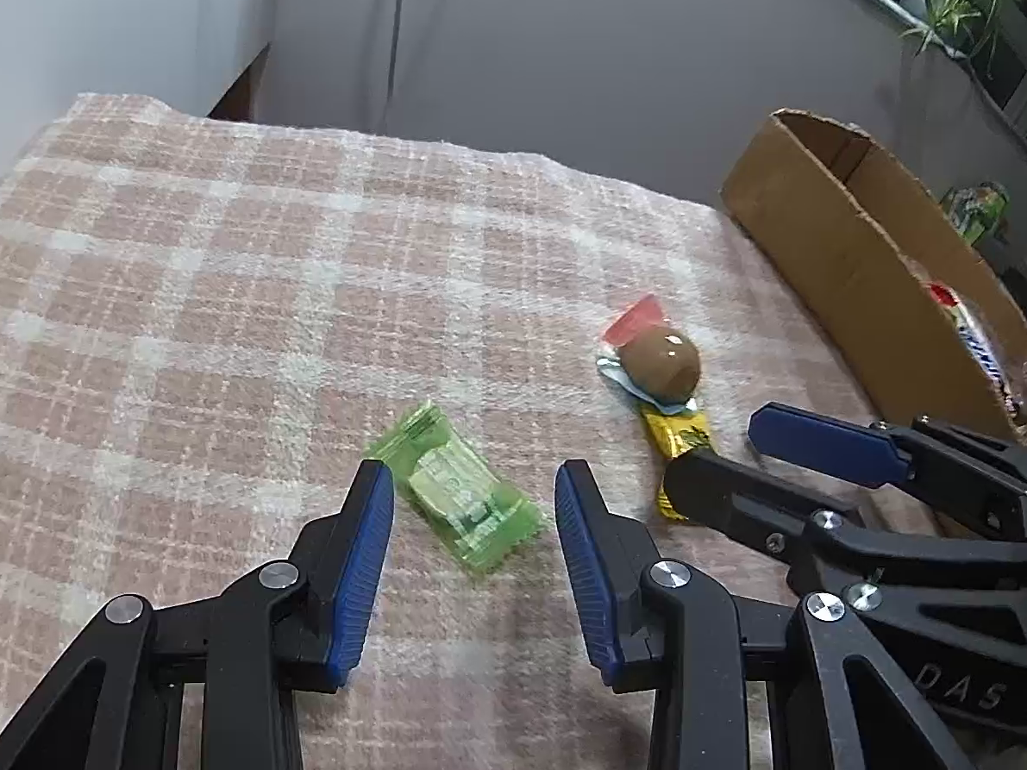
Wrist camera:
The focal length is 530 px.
Question: Pushing the fuzzy checked cloth at 156,358 leftward: does that bring it nearer the image centre?
Answer: no

Question: Which way, left or right, should you tell someone standing in front of the camera and facing it to turn so the yellow packet at 673,432 is straight ahead?
Answer: left

Question: If a laser pointer's dot moved from the crinkly green packet at 477,513 to the yellow packet at 673,432 on a screen displaying this picture, would it travel right or left?
Answer: right

